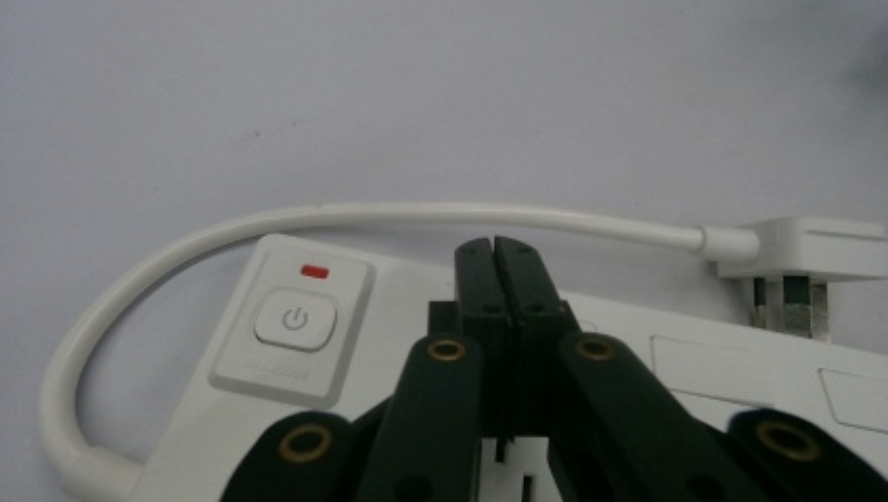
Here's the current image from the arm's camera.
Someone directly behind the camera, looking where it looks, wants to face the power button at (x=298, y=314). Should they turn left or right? Left.
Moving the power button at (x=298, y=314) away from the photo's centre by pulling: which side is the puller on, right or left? Left.
